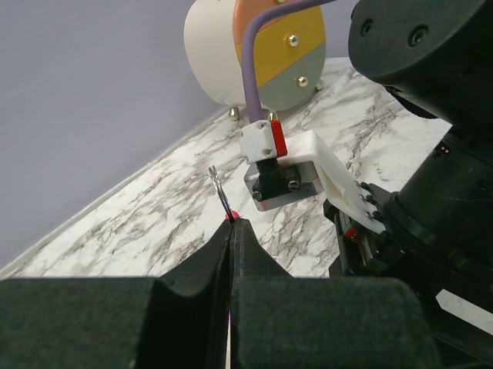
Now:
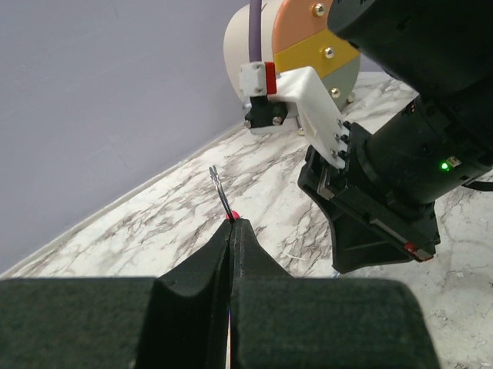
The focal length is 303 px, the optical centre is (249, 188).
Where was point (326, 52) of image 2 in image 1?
[291, 40]
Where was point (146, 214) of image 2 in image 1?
[116, 221]
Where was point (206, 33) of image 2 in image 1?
[165, 25]
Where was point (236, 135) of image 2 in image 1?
[205, 131]
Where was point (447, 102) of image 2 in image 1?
moved
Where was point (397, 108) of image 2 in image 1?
[366, 95]
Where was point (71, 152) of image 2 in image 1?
[27, 162]
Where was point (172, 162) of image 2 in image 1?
[140, 164]
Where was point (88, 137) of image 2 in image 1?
[46, 144]
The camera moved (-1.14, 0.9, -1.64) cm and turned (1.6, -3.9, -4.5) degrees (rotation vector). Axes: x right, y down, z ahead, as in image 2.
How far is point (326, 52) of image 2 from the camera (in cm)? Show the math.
Same point in image 1: (291, 40)
Lens distortion: small
With the camera's turn undone = (291, 40) rotated by (-1.6, 3.9, 4.5) degrees = (323, 53)
Shift in x = 323 - 326 = -3 px, too small to triangulate
Depth by eye: about 55.2 cm
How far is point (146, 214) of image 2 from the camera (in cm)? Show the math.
Same point in image 1: (116, 221)
Lens distortion: small
With the camera's turn undone = (116, 221) rotated by (-1.6, 3.9, 4.5) degrees = (137, 219)
Shift in x = 137 - 146 = -9 px, too small to triangulate
Depth by eye: about 56.7 cm
